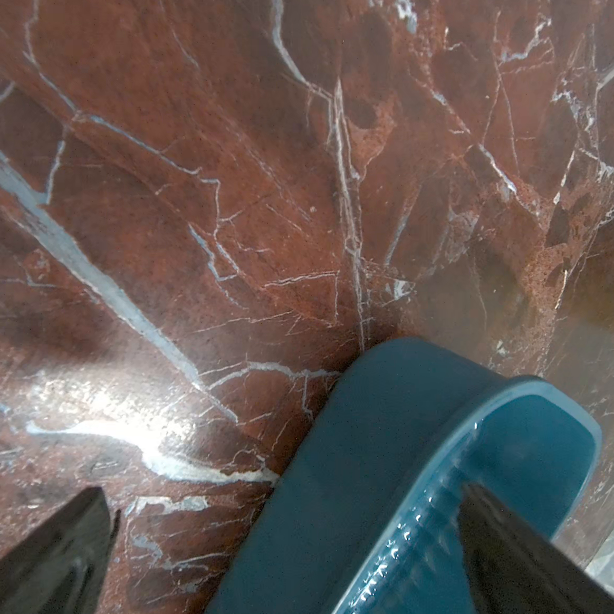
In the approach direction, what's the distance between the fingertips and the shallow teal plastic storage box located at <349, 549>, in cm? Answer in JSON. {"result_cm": 2.0}
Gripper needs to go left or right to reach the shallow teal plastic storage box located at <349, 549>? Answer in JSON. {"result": "right"}
